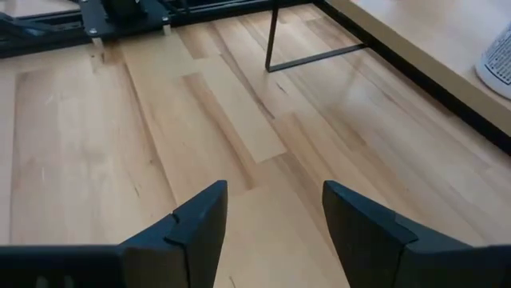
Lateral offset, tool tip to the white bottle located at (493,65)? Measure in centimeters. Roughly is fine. Right: 13 centimeters.
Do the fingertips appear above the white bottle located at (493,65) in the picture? No.
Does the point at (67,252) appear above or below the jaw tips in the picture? Below.
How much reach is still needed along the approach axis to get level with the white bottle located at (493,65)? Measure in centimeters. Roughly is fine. 6 centimeters.
